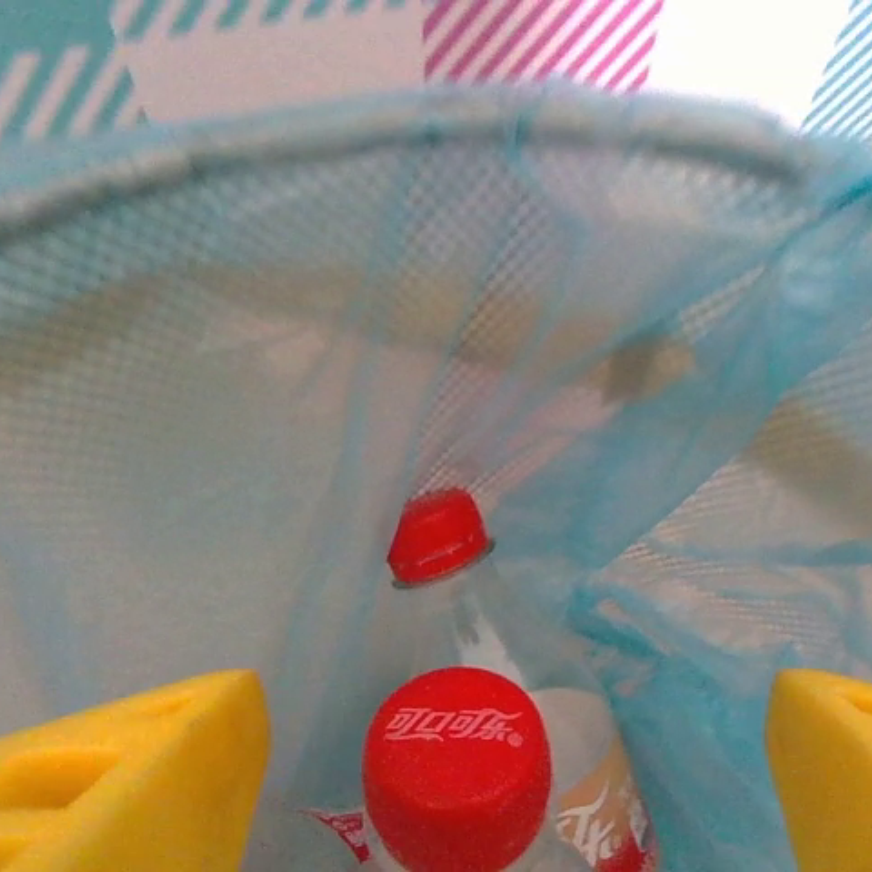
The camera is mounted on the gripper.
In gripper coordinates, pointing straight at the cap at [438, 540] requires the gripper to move down.
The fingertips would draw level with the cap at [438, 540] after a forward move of 10.1 centimetres.
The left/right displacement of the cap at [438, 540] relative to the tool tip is 2.1 centimetres left.
